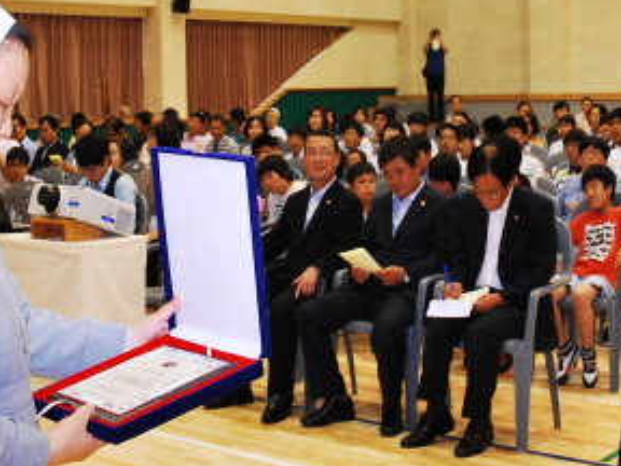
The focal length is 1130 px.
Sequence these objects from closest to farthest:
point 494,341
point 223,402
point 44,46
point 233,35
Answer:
point 494,341, point 223,402, point 44,46, point 233,35

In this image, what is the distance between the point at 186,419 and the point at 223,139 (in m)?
7.43

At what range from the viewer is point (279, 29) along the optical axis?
65.2 feet

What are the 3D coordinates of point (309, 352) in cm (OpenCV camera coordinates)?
(0, 61, 582)

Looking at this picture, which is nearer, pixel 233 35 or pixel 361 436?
pixel 361 436

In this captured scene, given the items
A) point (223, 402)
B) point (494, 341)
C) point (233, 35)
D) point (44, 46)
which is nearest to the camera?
point (494, 341)

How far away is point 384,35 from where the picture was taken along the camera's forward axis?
21628mm

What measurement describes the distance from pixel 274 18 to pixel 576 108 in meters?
5.51

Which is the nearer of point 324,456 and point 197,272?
point 197,272

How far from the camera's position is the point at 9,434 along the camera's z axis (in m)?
1.78

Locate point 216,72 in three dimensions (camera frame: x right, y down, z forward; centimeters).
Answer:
(-156, -268, 1868)

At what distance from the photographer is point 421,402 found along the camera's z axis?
6.16 m

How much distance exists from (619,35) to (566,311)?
45.0 feet

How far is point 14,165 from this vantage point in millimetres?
10421

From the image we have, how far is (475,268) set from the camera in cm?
583

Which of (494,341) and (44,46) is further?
(44,46)

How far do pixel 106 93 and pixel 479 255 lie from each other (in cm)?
1215

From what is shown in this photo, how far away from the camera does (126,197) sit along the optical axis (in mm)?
7680

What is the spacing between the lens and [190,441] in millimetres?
5524

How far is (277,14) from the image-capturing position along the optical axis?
764 inches

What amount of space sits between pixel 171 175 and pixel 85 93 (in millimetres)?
14617

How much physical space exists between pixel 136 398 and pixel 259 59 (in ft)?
58.1

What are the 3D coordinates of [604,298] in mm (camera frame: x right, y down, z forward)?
(1659, 369, 6345)
